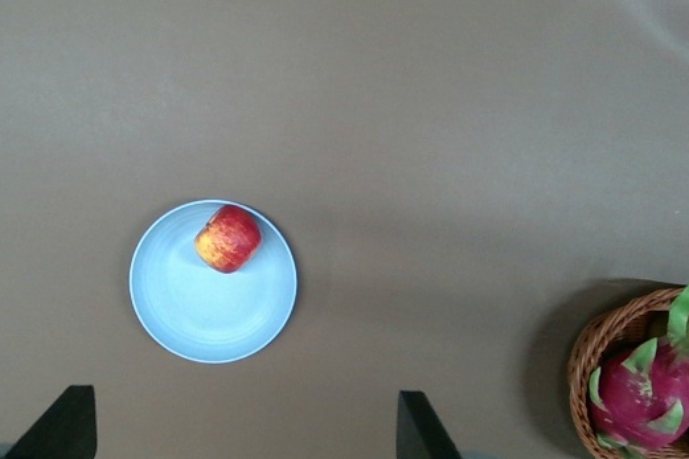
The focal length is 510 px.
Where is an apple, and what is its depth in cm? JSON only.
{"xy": [228, 238], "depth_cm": 55.4}
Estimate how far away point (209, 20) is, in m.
0.599
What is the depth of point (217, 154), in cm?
61.8
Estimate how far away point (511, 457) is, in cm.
67.7
